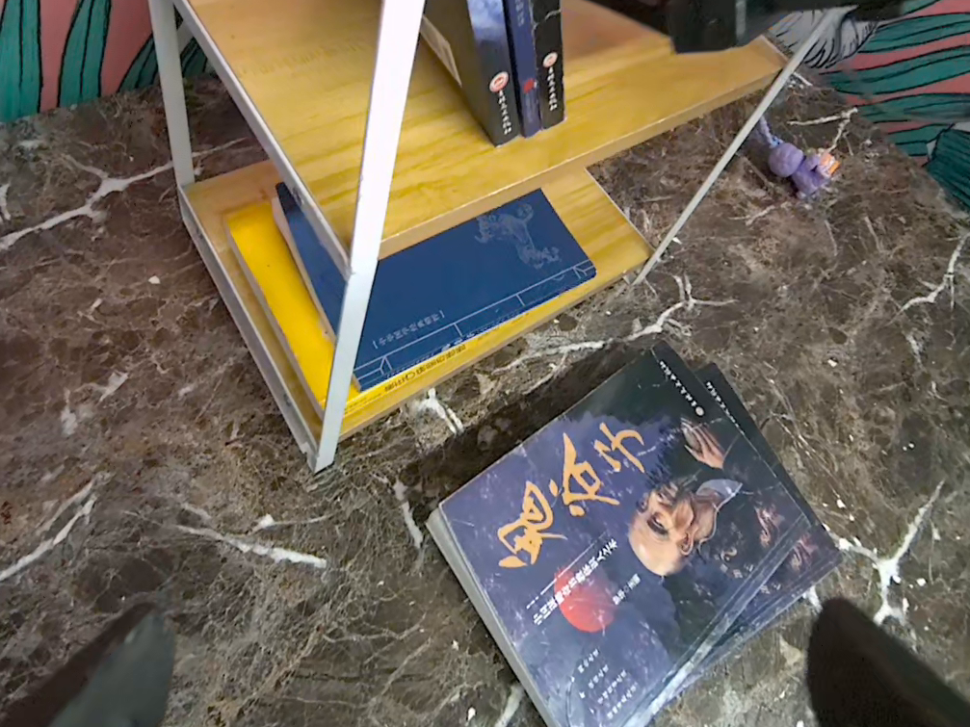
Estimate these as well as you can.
How far left or right of the fingertips is the navy book at (615, 542), in cm? Answer: 7.7cm right
how far is the blue book at (506, 262) in front of gripper along the direction its pointing
(Unit: cm) Answer: 33.3cm
Estimate how far the blue book at (506, 262) sits to the left or right of the gripper tips. (Unit: cm) Answer: 1.3cm right
